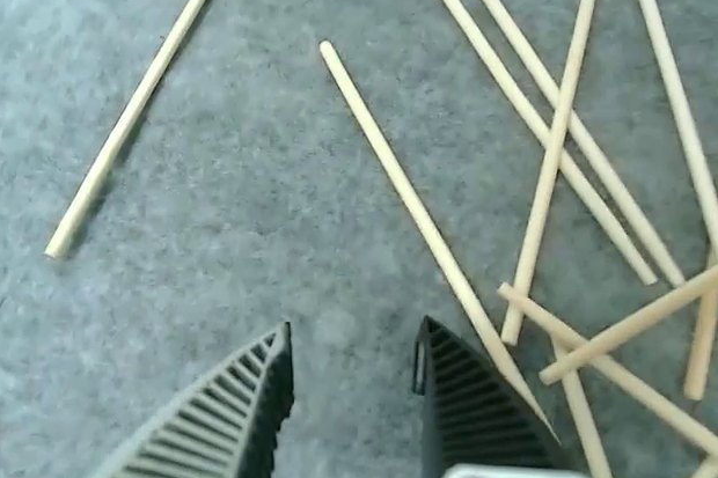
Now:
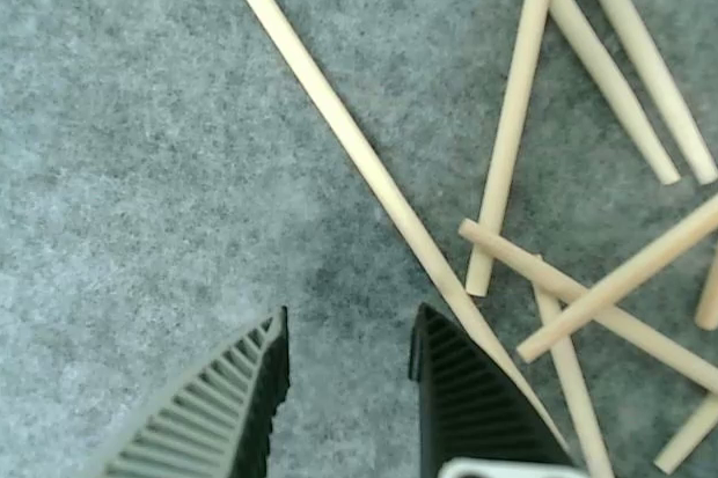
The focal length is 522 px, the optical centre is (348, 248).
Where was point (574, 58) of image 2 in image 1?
[578, 198]
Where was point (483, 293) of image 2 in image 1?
[514, 342]
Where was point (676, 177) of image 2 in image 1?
[655, 279]
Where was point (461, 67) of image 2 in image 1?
[502, 194]
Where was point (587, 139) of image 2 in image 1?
[589, 248]
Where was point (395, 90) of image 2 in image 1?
[457, 202]
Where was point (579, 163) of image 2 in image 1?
[584, 264]
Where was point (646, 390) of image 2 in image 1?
[649, 448]
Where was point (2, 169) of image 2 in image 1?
[185, 220]
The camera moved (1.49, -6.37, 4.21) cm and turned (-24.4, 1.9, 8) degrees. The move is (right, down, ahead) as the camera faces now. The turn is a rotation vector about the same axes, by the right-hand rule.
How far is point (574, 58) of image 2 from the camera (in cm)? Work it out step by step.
Match in image 1: (578, 198)
Lens distortion: small
With the camera's turn undone = (578, 198) rotated by (24.4, -1.9, -8) degrees = (565, -86)
Shift in y = -86 - 58 = -144 px
Pixels from centre = -86 - 248 = -334 px
Depth = (focal length * move down - pixels from centre * move ahead) / shift = (522 * (-6.37) - (-334) * 4.21) / (-144) = (-3325.14 - (-1406.14)) / (-144) = -1919 / (-144) = 13.3 cm
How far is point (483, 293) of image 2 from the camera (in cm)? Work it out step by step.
Match in image 1: (514, 342)
Lens distortion: small
With the camera's turn undone = (514, 342) rotated by (24.4, -1.9, -8) degrees = (494, 93)
Shift in y = 93 - 293 = -200 px
Pixels from centre = 93 - 248 = -155 px
Depth = (focal length * move down - pixels from centre * move ahead) / shift = (522 * (-6.37) - (-155) * 4.21) / (-200) = (-3325.14 - (-652.55)) / (-200) = -2672.59 / (-200) = 13.4 cm
